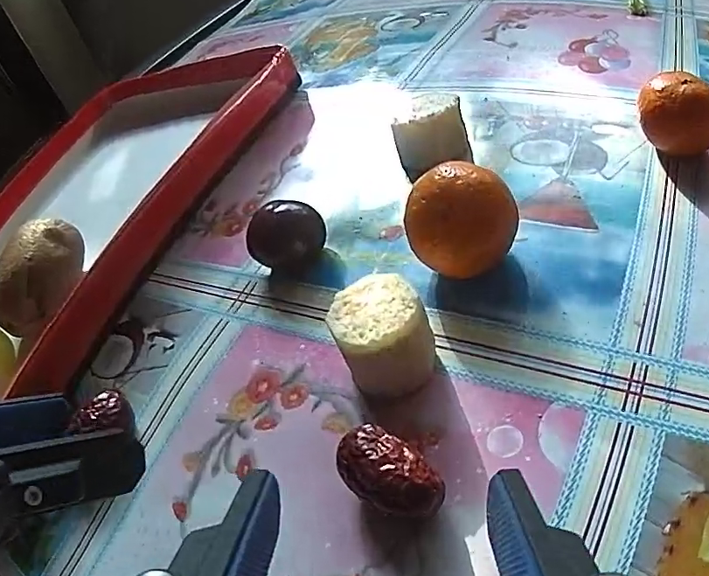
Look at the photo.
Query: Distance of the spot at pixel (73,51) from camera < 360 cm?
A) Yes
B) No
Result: A
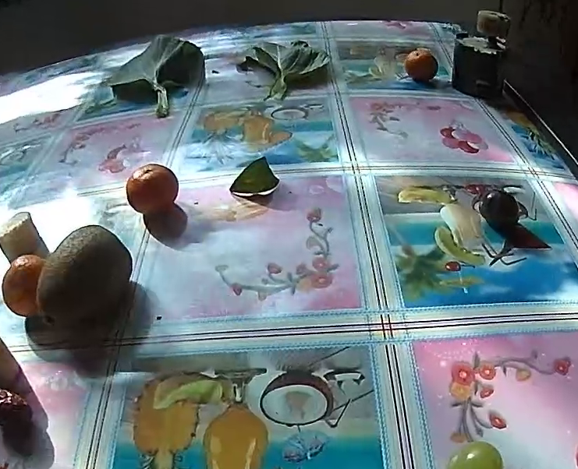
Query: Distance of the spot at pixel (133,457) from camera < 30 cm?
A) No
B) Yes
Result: B
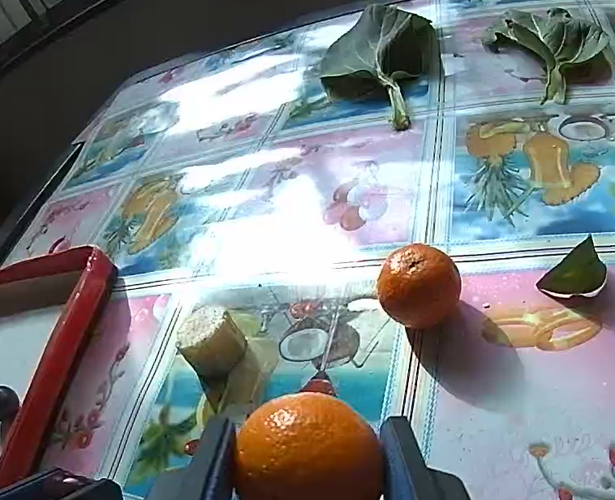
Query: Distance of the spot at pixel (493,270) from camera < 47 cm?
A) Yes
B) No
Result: A
